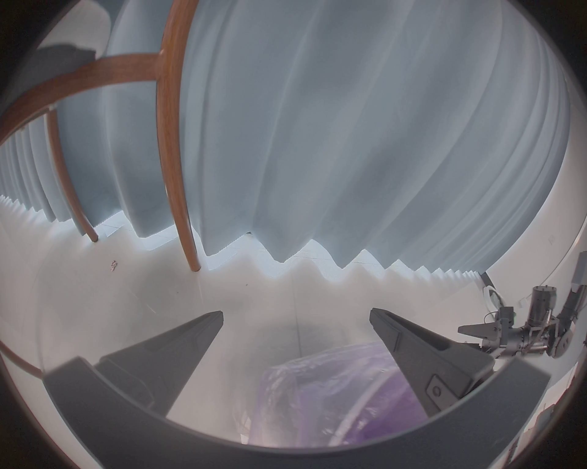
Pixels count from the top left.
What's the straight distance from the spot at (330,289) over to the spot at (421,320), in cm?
43.7
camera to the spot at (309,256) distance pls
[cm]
51.4
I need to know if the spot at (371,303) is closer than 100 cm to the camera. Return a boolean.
true
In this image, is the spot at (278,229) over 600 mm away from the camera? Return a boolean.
false
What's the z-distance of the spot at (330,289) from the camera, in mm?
452
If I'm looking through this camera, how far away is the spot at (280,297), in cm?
38.5
